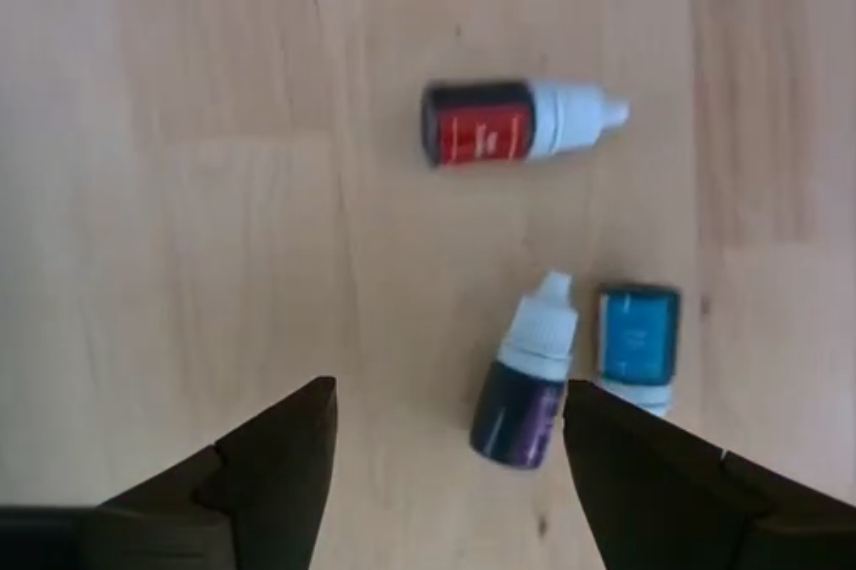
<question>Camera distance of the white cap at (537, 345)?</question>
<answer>13.7 cm from the camera.</answer>
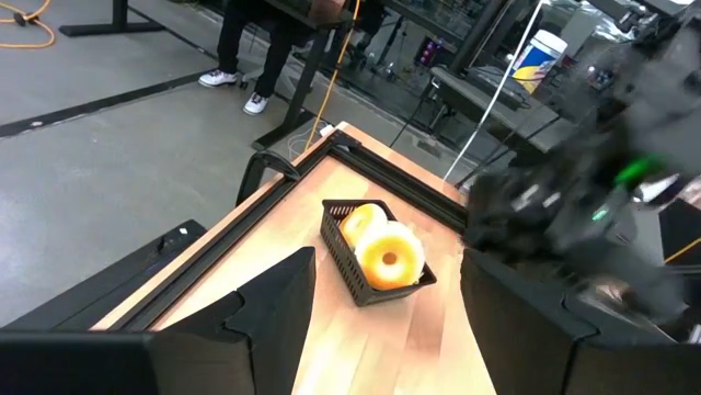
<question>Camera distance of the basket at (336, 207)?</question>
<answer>51.2 cm from the camera.</answer>
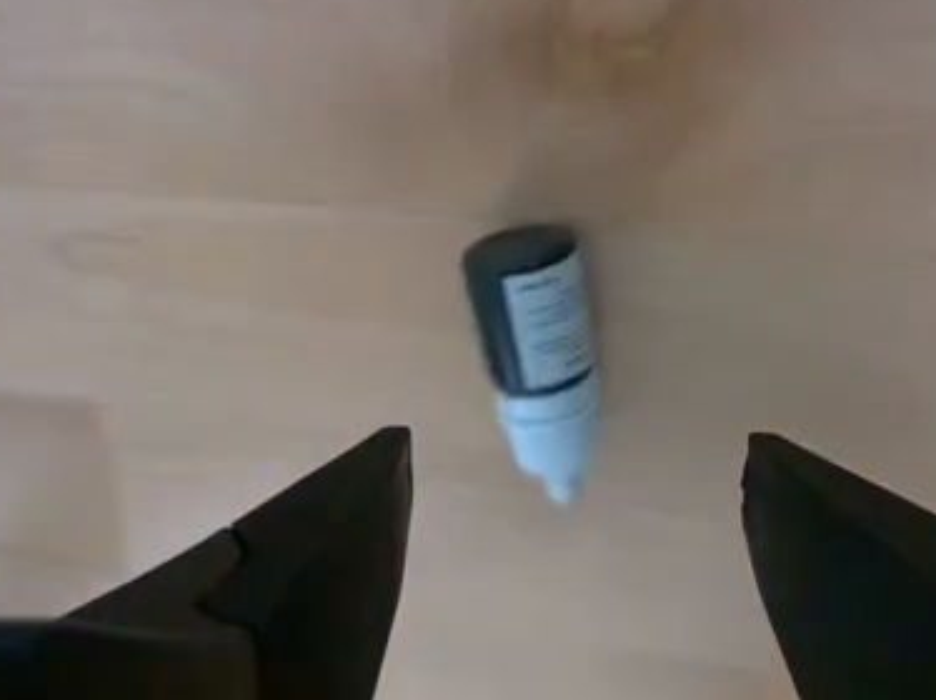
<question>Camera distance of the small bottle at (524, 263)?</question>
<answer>13.4 cm from the camera.</answer>
